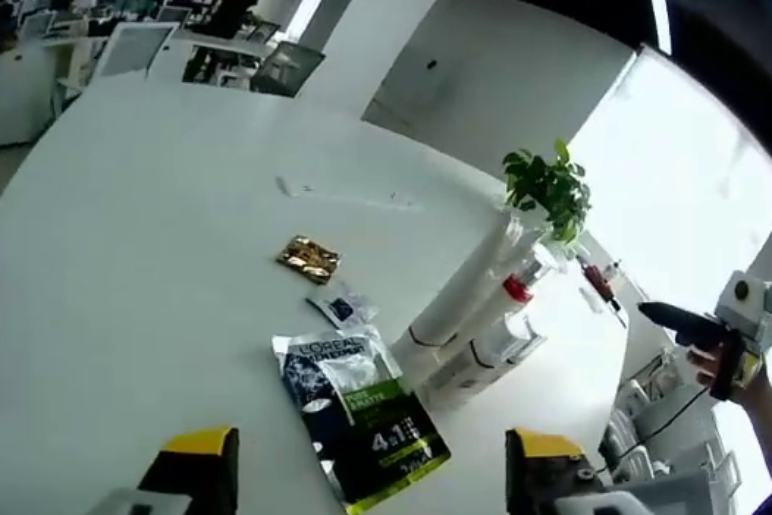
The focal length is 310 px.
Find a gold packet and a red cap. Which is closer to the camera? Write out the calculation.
Gold packet: pixel (310, 256), depth: about 35.4 cm
Red cap: pixel (520, 288), depth: about 26.2 cm
Compare the depths: 26.2 < 35.4
Closer to the camera: red cap
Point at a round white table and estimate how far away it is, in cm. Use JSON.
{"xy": [121, 264], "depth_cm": 21.8}
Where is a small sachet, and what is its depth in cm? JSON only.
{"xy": [339, 307], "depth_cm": 32.1}
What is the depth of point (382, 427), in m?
0.245
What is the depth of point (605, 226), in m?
1.871
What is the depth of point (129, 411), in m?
0.154
